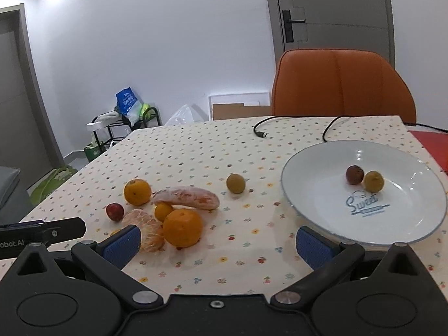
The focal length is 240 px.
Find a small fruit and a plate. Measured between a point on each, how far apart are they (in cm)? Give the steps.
Small fruit: pixel (137, 191), depth ≈ 31.9 cm
Plate: pixel (408, 210), depth ≈ 21.9 cm
Offset across the image ≈ 33.4 cm
Depth offset = 31.9 - 21.9 = 10.0 cm
Total distance = √(offset across the image² + depth offset²) = √(33.4² + 10.0²) = 34.9 cm
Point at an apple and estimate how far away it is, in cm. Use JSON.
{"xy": [115, 212], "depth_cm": 29.9}
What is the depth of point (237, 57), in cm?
160.8
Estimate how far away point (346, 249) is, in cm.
8.0
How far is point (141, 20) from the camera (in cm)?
161.9
